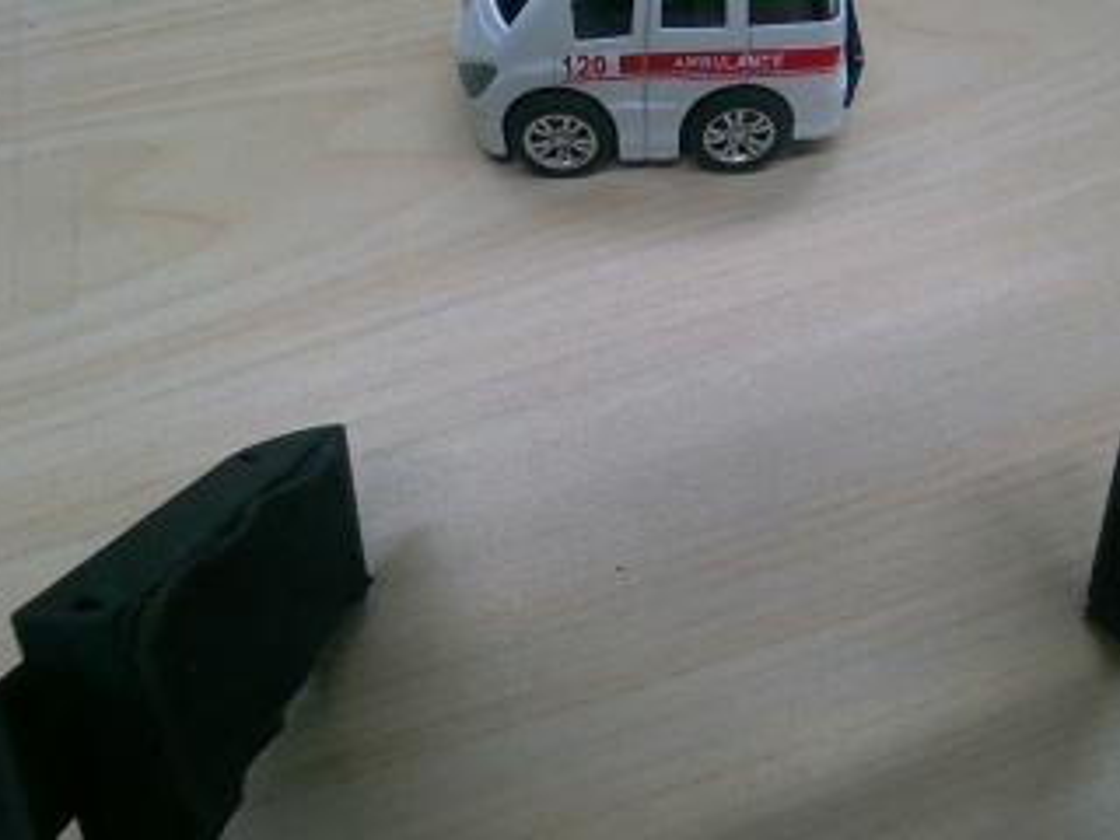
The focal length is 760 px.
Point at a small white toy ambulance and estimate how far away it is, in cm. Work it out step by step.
Position in the image: (635, 78)
Endpoints: (467, 89), (852, 89)
Size in the image = 852 - 467 = 385 px
Physical size ≈ 5.8 cm
Distance from the camera = focal length × physical size / size in the image = 760 × 5.8 / 385 = 11.4 cm
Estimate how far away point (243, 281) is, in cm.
11.8
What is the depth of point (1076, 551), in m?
0.098
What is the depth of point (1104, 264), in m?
0.118
